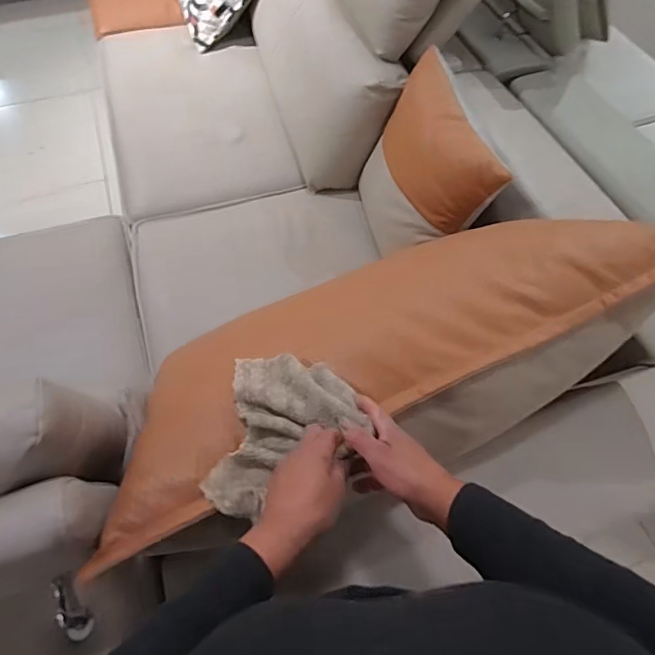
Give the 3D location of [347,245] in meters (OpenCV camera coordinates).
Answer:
(0.052, -0.216, 1.249)

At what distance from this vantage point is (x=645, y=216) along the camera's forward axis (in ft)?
3.37

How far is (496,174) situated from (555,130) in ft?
1.08

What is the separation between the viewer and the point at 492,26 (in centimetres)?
129.7

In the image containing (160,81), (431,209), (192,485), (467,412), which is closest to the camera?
(192,485)

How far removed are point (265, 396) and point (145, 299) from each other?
2.362 feet

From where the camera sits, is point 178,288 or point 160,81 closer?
point 178,288

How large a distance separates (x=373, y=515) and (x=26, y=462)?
0.43m

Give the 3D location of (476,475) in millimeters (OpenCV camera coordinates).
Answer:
(212, 206, 747)

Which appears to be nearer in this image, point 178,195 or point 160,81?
point 178,195

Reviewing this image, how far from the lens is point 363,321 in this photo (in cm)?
72.4

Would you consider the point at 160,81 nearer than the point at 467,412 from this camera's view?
No

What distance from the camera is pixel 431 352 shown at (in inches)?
25.90

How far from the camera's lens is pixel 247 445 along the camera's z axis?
21.74 inches

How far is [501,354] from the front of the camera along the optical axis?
66.0cm

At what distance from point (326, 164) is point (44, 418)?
0.99 meters

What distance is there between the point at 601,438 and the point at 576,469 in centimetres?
6.5

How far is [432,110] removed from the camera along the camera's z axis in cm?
100.0

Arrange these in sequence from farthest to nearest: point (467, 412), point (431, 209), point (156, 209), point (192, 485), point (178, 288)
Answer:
point (156, 209) → point (178, 288) → point (431, 209) → point (467, 412) → point (192, 485)

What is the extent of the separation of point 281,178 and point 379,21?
50.1 cm

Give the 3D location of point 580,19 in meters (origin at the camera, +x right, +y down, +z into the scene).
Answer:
(0.640, -0.777, 1.150)

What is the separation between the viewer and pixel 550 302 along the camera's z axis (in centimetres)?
69.2

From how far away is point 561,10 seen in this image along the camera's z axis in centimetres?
111.9
